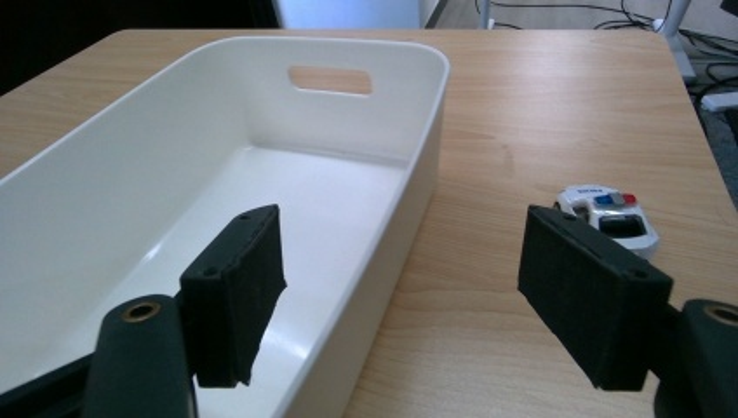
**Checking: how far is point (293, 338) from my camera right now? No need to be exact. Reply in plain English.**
About 9 inches.

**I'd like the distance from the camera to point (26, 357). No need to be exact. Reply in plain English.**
8 inches or so.

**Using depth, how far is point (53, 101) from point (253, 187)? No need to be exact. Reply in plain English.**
15 inches or so.

